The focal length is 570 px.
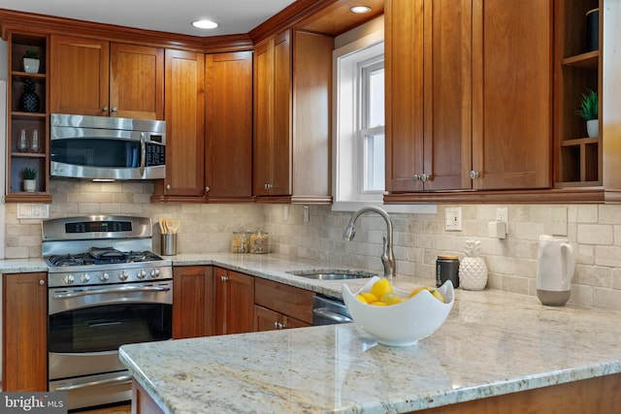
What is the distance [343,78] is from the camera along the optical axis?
375 cm

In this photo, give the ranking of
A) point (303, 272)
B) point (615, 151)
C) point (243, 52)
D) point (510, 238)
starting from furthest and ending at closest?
point (243, 52), point (303, 272), point (510, 238), point (615, 151)

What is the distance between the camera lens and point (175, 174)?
166 inches

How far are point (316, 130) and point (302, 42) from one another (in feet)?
1.88

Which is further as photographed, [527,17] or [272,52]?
[272,52]

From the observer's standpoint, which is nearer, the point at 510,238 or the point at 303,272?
the point at 510,238

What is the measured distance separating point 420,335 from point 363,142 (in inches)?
90.1

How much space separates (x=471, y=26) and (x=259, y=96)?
2119mm

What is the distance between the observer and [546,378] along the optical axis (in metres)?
1.35

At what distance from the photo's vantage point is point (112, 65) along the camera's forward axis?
4.01 meters

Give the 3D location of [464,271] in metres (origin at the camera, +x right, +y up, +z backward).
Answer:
(0.70, -0.30, -2.61)

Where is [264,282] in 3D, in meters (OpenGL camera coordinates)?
(-0.27, -0.44, -3.33)

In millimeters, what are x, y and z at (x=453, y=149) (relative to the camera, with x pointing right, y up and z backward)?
(596, 238, -2387)

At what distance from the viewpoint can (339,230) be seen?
12.5 feet

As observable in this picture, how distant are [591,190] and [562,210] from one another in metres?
0.51

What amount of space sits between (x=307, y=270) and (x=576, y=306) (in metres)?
1.65

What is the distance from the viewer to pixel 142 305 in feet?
12.5

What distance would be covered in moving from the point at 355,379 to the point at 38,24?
3529mm

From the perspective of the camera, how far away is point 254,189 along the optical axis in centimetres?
427

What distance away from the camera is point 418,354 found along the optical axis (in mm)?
1501

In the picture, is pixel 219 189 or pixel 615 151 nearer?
pixel 615 151

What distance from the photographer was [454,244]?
2.89 metres

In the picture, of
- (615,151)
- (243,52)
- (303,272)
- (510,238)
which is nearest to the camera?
(615,151)
